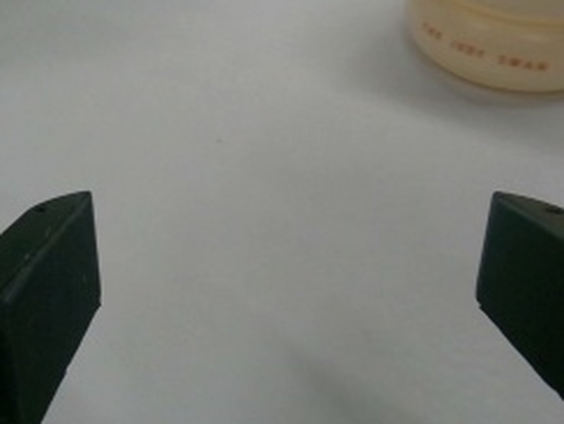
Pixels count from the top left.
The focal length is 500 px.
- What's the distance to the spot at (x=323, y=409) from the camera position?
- roughly 5.8 inches
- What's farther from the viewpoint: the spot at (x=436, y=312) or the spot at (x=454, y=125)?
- the spot at (x=454, y=125)
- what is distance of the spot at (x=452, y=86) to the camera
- roughly 8.9 inches
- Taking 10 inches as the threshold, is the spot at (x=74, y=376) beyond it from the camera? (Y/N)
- N
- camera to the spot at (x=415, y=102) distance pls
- roughly 8.7 inches
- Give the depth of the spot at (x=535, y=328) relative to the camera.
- roughly 3.5 inches
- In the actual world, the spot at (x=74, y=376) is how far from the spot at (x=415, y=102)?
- roughly 6.8 inches
